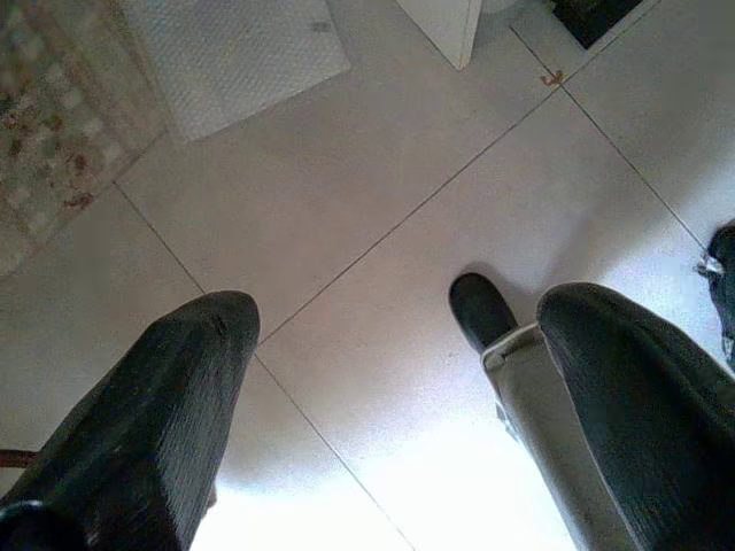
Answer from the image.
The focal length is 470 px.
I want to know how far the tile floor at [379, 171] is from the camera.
Approximately 661 mm.
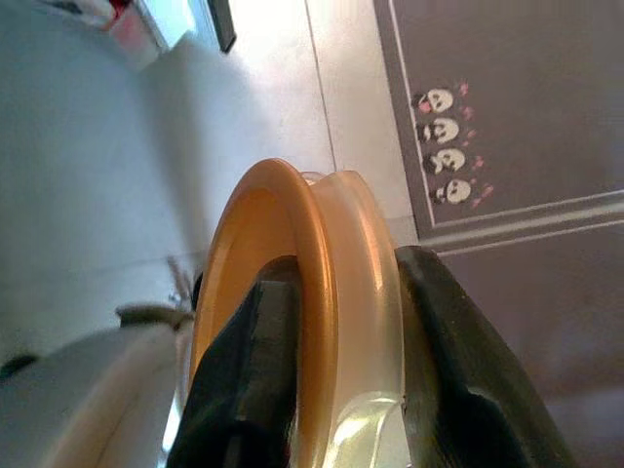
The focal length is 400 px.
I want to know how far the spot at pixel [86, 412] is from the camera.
Approximately 165 mm.
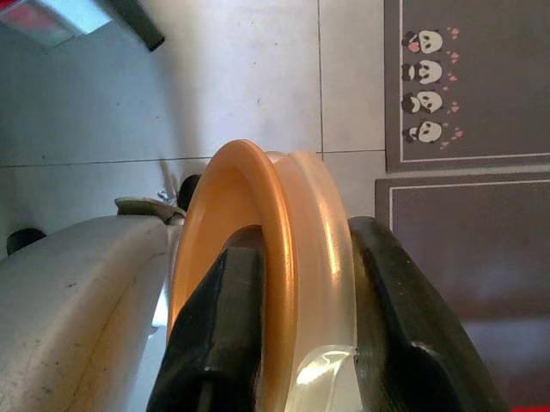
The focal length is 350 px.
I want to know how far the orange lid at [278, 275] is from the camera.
Approximately 77 mm.
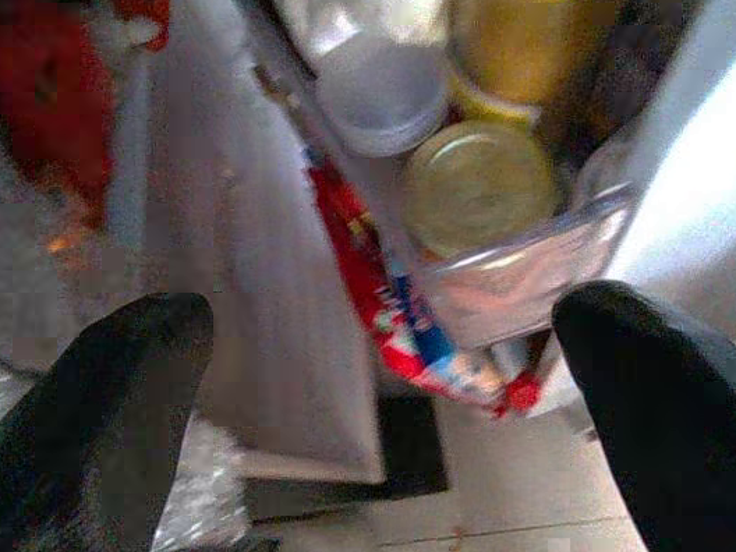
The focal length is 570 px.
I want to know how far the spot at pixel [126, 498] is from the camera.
Approximately 65 mm.
